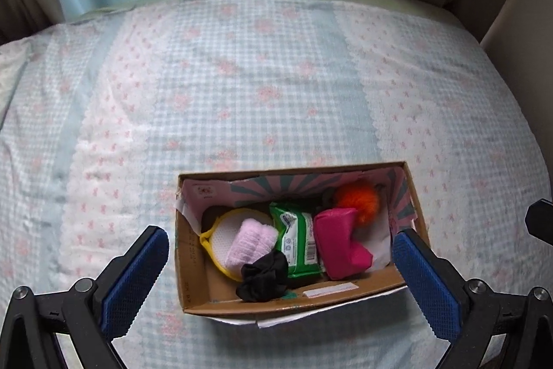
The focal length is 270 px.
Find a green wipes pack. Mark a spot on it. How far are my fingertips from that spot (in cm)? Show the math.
Where the fingertips would meet: pixel (280, 226), depth ≈ 13.1 cm
Green wipes pack: pixel (297, 241), depth ≈ 34.7 cm
Forward = object depth - fingertip depth = 34.7 - 13.1 = 21.6 cm
Right of the fingertips ≈ 2.2 cm
Down from the fingertips ≈ 7.9 cm
Distance = sqrt(forward^2 + right^2 + down^2) = sqrt(21.6^2 + 2.2^2 + 7.9^2) = 23.1 cm
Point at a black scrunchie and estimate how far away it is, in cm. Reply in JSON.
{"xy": [263, 276], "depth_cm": 29.5}
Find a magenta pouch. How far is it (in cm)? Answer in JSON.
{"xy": [342, 247], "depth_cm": 32.5}
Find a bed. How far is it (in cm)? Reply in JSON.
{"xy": [282, 83], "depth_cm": 52.2}
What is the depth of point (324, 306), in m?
0.262
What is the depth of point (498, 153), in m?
0.478
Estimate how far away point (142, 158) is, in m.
0.434
